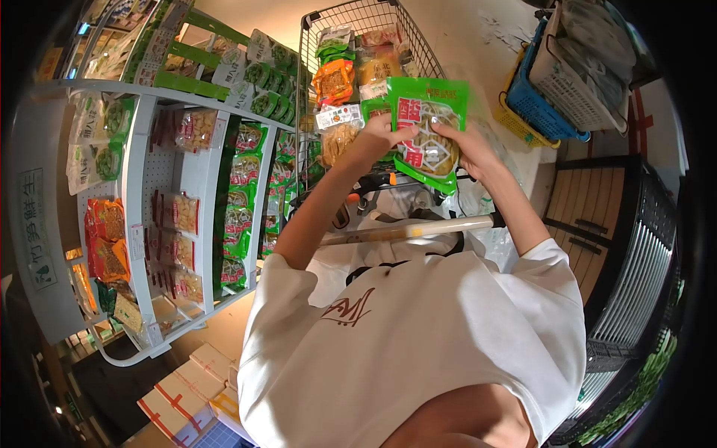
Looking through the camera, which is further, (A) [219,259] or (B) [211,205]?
(A) [219,259]

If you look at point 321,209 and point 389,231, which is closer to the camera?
point 321,209

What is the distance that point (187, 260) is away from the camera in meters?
0.74

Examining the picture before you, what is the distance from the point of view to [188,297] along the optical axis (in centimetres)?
75.0

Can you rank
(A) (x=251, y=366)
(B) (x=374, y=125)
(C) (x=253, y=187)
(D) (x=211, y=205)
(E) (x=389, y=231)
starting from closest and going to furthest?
(A) (x=251, y=366) → (B) (x=374, y=125) → (E) (x=389, y=231) → (D) (x=211, y=205) → (C) (x=253, y=187)

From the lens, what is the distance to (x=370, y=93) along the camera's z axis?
67.5 centimetres

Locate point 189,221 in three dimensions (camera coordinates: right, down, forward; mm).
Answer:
(-563, -27, 684)

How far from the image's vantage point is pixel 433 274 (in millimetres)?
300

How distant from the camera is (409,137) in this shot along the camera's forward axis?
0.34 m

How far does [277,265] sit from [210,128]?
56.4 cm

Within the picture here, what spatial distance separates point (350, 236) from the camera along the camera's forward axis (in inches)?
19.04

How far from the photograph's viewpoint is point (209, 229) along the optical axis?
2.257ft

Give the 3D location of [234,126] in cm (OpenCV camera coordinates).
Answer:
(-44.9, -41.4, 77.9)

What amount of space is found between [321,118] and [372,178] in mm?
276

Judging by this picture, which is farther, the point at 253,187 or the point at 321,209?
the point at 253,187

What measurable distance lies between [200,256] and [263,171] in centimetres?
42.7

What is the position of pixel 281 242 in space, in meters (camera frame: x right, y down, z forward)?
(-0.105, 0.022, 0.366)

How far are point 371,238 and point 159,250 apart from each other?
0.81 meters

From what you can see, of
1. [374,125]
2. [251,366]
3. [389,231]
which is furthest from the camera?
[389,231]

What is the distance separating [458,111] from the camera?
0.980 ft

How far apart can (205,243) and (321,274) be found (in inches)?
41.03

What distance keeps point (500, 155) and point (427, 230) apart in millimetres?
1077

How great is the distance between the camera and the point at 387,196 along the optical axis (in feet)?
4.57
